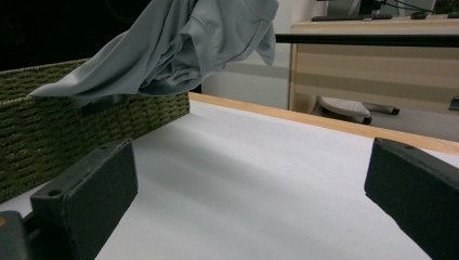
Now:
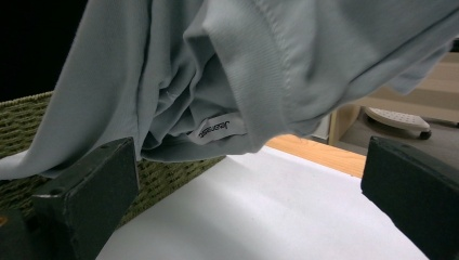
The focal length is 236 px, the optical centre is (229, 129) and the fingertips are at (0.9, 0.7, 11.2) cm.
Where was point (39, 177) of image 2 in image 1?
[68, 98]
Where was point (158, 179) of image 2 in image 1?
[139, 118]
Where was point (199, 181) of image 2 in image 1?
[171, 126]
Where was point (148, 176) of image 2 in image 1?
[132, 115]
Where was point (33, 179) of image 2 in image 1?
[62, 100]
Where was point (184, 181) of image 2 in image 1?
[158, 124]
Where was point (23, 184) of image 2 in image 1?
[55, 103]
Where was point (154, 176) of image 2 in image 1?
[136, 115]
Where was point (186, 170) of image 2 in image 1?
[160, 116]
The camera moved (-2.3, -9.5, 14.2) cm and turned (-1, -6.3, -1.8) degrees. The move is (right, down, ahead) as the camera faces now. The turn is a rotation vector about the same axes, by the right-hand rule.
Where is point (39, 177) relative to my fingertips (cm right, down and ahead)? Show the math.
In image 1: (68, 98)
Lens distortion: small
Corrected for the turn = (68, 98) rotated by (1, 6.3, 1.8) degrees = (104, 92)
Shift in y = 92 - 177 = -85 px
Pixels from centre = 92 - 129 = -37 px
Depth = (focal length * move down - pixels from centre * move ahead) / shift = (236 * (-9.5) - (-37) * 14.2) / (-85) = (-2242 - (-525.4)) / (-85) = -1716.6 / (-85) = 20.2 cm
Right of the camera = (x - centre x) * depth / focal length = (39 - 229) * 20.2 / 236 = -16.3 cm
Down from the camera = (y - centre y) * depth / focal length = (177 - 129) * 20.2 / 236 = 4.1 cm
From the fingertips = (right, down, depth) - fingertips = (-16.3, 4.1, 20.2) - (0.9, 0.7, 11.2) = (-17.2, 3.4, 9.0) cm
If I closed now, would that point be between the fingertips? no
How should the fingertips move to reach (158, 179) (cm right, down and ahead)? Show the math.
In image 1: (139, 118)
Lens distortion: small
Corrected for the turn = (139, 118) rotated by (1, 6.3, 1.8) degrees = (168, 112)
Shift in y = 112 - 179 = -67 px
Pixels from centre = 112 - 129 = -17 px
Depth = (focal length * move down - pixels from centre * move ahead) / shift = (236 * (-9.5) - (-17) * 14.2) / (-67) = (-2242 - (-241.4)) / (-67) = -2000.6 / (-67) = 29.9 cm
Right of the camera = (x - centre x) * depth / focal length = (158 - 229) * 29.9 / 236 = -9.0 cm
Down from the camera = (y - centre y) * depth / focal length = (179 - 129) * 29.9 / 236 = 6.3 cm
From the fingertips = (right, down, depth) - fingertips = (-9.0, 6.3, 29.9) - (0.9, 0.7, 11.2) = (-9.9, 5.6, 18.7) cm
If I closed now, would that point be between the fingertips? no
